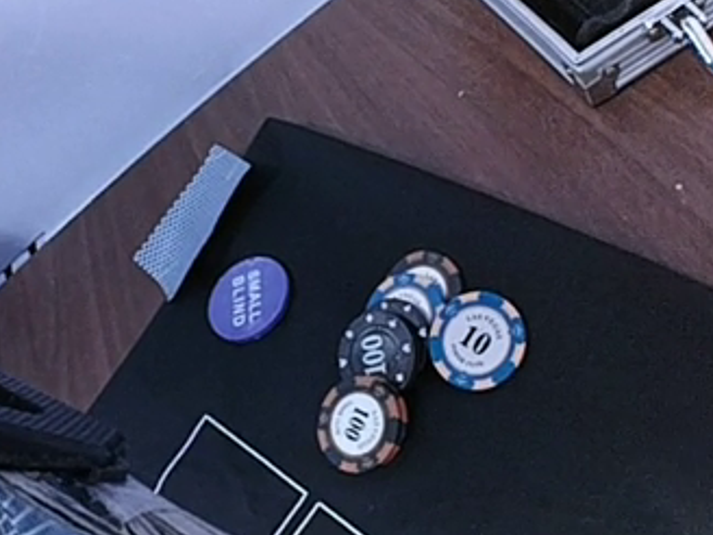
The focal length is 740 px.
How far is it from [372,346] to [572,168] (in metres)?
0.121

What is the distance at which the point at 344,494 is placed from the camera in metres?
0.294

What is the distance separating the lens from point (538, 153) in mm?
336

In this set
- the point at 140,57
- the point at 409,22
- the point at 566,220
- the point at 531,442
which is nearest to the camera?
the point at 531,442

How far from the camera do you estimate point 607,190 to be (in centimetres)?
31.0

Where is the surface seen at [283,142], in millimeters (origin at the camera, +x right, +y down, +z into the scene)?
(-39, -68, 399)

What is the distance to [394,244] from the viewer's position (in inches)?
13.35

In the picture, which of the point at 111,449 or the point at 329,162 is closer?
the point at 111,449

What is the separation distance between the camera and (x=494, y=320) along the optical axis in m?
0.293

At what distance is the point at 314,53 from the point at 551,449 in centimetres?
29.4

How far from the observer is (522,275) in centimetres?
30.1

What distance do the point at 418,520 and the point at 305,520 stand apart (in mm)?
51

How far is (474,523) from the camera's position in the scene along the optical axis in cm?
26.3

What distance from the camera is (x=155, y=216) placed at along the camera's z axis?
453mm

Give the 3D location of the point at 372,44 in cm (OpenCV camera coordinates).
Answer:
(1.2, -13.3, 43.1)

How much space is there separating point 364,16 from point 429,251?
0.195 m

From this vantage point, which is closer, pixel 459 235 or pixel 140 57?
pixel 459 235

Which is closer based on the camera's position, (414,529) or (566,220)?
(414,529)

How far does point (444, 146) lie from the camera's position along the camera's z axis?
36.5cm

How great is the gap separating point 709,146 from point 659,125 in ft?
0.087

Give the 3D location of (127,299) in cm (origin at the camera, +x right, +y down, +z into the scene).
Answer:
(-13.7, 1.8, 42.6)

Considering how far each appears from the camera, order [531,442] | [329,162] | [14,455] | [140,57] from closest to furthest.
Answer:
[14,455], [531,442], [329,162], [140,57]

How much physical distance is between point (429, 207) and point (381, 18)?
0.540 feet
